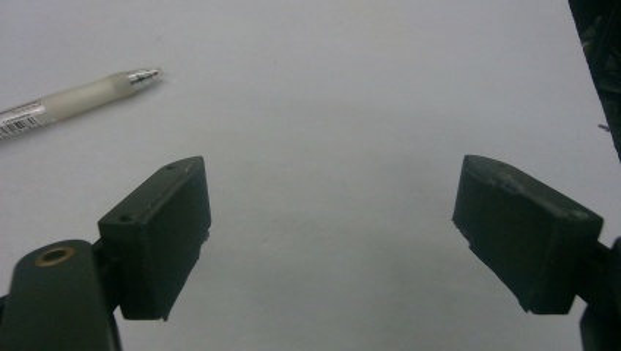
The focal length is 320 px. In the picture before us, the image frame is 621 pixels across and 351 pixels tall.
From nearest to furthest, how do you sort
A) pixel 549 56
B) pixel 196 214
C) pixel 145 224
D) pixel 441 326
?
pixel 145 224, pixel 196 214, pixel 441 326, pixel 549 56

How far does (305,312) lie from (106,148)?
11.6cm

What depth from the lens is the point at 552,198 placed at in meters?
0.069

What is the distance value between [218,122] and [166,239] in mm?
92

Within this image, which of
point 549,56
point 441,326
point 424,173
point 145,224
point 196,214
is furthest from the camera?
point 549,56

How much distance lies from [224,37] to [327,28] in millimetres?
60

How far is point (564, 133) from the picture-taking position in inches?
6.02

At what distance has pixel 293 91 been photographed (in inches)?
6.47

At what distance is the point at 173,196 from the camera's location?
76mm

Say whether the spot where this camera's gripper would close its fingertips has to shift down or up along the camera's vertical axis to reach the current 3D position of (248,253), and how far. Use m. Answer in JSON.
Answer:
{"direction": "down", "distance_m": 0.024}

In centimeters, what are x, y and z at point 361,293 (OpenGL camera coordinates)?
(1.9, -4.3, -11.7)

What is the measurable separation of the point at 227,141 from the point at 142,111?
48mm

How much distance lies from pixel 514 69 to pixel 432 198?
9.8cm

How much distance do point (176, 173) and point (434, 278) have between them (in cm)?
9.8

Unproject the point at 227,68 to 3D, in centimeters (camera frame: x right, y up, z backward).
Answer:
(-4.5, 5.8, -17.2)

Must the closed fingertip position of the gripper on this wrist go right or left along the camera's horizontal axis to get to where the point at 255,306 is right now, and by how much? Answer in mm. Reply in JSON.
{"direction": "left", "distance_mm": 28}

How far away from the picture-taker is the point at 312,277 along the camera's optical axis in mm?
119

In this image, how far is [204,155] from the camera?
0.145 metres

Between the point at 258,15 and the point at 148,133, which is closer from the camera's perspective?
the point at 148,133

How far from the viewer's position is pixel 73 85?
0.165 metres

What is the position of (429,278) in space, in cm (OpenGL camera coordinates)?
(4.5, -3.9, -11.9)

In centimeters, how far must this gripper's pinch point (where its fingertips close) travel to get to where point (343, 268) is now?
3.0

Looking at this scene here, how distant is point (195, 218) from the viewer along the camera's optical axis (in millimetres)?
88

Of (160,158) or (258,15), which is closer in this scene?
(160,158)

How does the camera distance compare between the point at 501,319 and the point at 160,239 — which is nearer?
the point at 160,239

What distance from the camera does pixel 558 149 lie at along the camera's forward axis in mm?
148

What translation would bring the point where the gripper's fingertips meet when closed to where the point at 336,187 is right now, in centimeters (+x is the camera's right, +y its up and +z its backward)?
(0.2, 0.1, -2.5)
